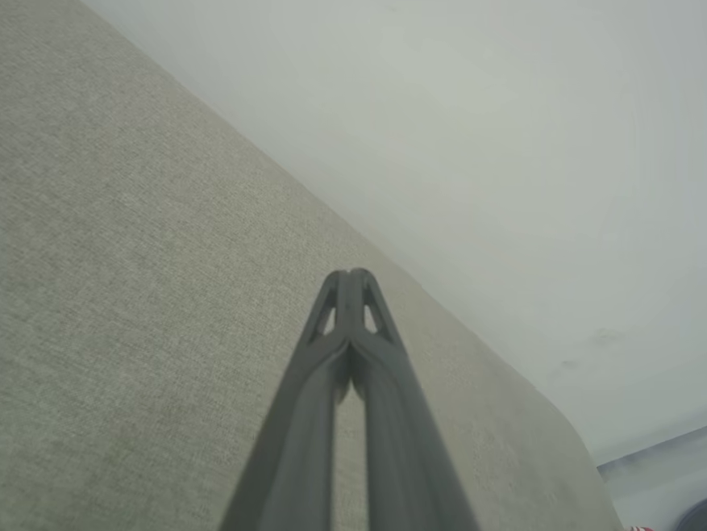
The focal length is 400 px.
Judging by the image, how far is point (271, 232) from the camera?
0.308m

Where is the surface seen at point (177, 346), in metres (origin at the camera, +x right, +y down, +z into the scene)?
(-0.086, 0.039, 0.198)

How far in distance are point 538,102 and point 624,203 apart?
244 millimetres

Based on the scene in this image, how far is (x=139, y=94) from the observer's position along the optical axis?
0.298 metres

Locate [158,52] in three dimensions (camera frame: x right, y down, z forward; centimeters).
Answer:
(-25.5, -28.0, 51.2)

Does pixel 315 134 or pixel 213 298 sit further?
pixel 315 134

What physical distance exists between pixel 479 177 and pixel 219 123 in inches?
15.60

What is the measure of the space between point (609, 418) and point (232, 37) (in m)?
1.191

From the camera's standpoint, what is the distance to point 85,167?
0.220 m

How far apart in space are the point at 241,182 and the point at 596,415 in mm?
1087

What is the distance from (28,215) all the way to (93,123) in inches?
3.55

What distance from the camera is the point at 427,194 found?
24.52 inches

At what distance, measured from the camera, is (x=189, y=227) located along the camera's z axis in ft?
0.816

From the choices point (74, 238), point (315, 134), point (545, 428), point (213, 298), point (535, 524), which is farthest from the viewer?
point (315, 134)

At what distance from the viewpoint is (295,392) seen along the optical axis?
0.222 ft

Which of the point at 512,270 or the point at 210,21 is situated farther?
the point at 512,270

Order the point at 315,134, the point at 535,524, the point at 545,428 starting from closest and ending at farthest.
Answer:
the point at 535,524 < the point at 545,428 < the point at 315,134

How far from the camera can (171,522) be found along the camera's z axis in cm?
15.6

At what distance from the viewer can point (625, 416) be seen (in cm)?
100.1

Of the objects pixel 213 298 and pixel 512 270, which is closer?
pixel 213 298

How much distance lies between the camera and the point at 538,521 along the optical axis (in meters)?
0.339

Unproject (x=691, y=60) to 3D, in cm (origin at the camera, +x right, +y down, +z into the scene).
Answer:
(45.4, -27.5, 48.7)

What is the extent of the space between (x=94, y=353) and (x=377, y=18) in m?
0.481
